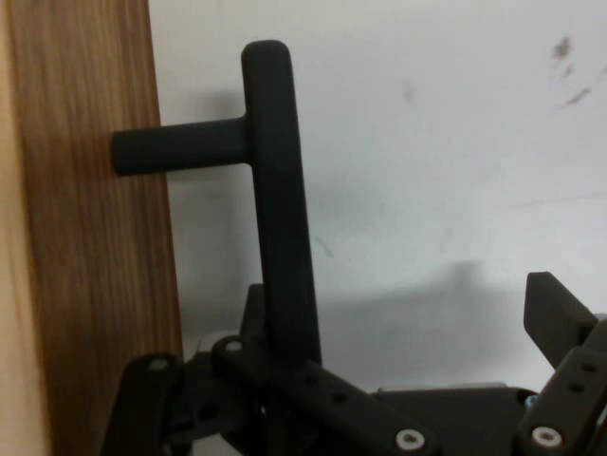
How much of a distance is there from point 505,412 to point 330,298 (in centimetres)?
11.8

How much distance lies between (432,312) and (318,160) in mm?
74

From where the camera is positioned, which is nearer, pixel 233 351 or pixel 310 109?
pixel 233 351

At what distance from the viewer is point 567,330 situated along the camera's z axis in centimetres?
15.5

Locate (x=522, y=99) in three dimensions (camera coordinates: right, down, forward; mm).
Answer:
(83, -49, 219)

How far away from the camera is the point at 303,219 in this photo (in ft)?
0.510

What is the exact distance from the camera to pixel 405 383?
221 millimetres

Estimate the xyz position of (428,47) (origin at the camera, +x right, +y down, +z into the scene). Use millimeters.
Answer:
(48, -70, 223)

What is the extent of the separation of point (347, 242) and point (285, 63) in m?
0.088

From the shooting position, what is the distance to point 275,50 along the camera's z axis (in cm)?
15.6

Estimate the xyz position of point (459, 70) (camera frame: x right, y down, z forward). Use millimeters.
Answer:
(60, -60, 222)

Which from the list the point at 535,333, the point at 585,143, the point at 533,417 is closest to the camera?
the point at 533,417

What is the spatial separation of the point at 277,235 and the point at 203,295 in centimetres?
8.5

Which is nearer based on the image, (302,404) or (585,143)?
(302,404)

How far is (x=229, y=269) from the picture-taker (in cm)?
22.7

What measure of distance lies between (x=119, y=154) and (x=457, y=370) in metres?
0.145

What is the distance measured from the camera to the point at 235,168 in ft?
0.747

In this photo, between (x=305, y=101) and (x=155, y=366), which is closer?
(x=155, y=366)

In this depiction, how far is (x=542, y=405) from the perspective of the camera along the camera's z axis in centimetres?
10.2

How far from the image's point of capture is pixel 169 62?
0.231 meters

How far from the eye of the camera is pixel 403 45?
0.733 ft

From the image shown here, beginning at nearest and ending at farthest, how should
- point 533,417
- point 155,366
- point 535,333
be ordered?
point 533,417, point 155,366, point 535,333
